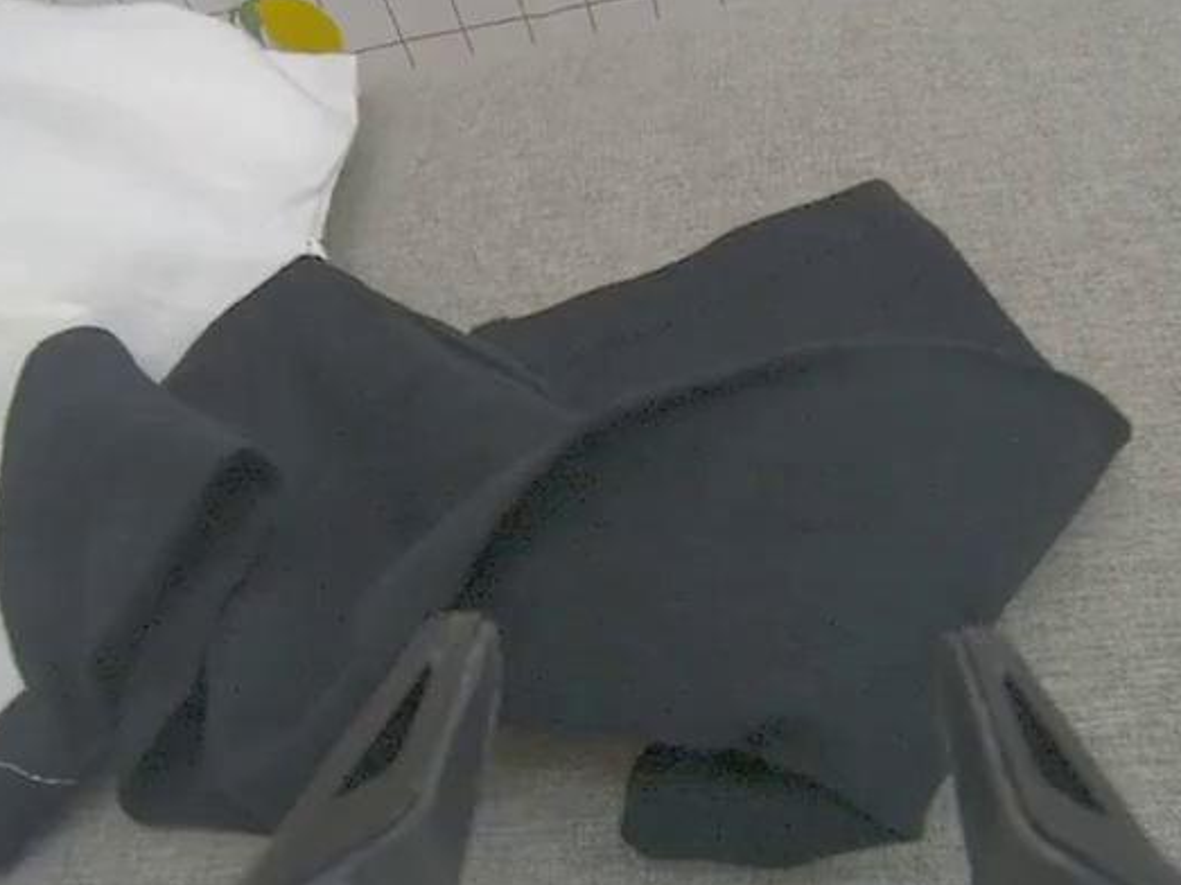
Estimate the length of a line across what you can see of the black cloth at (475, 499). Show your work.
Real size ≈ 18.1 cm
Opposite edges: (2, 467), (1052, 540)
Size in pixels = sqrt((1052 - 2)^2 + (540 - 467)^2) = 1053 px
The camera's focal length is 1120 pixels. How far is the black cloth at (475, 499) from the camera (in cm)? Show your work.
Depth = focal length * real size / size in pixels = 1120 * 18.1 / 1053 = 19.3 cm
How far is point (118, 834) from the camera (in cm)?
19.1
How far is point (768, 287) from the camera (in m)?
0.23
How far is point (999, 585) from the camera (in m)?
0.17
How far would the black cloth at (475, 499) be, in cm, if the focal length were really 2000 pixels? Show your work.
Depth = focal length * real size / size in pixels = 2000 * 18.1 / 1053 = 34.4 cm
